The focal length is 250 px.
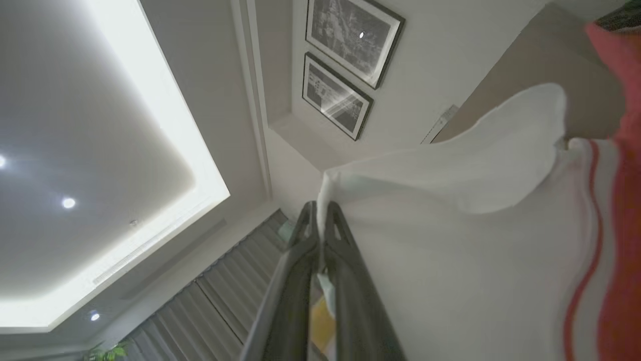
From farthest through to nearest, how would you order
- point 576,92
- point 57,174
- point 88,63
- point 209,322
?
1. point 209,322
2. point 57,174
3. point 88,63
4. point 576,92

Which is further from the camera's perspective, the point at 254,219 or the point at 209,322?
the point at 254,219

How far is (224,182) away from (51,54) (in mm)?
1800

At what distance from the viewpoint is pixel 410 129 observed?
149.9 cm

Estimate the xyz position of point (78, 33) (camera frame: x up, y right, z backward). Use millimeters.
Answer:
(775, -1188, -1121)

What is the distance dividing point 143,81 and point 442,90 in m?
1.770

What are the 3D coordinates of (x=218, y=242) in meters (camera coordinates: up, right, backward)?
(-0.762, -1.496, -3.586)

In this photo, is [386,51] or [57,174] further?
[57,174]

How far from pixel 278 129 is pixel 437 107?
1413 mm

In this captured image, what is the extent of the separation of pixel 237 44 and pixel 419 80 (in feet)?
4.197

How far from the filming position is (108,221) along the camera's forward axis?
2.159m

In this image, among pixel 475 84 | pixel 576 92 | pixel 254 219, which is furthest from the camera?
pixel 254 219

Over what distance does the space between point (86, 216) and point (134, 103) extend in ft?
3.683

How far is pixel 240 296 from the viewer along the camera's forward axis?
335.5cm

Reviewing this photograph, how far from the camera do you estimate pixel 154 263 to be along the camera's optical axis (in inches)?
114.96

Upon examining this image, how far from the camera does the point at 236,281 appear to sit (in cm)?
343.2

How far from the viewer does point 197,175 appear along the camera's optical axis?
8.273ft

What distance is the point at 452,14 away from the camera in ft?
3.240

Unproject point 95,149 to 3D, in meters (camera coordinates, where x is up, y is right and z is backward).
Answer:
(0.286, -1.530, -1.611)

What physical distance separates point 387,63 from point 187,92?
135.9 cm

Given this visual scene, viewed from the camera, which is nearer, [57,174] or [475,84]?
[475,84]

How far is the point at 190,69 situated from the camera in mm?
1597

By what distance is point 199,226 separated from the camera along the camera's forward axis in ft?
10.172
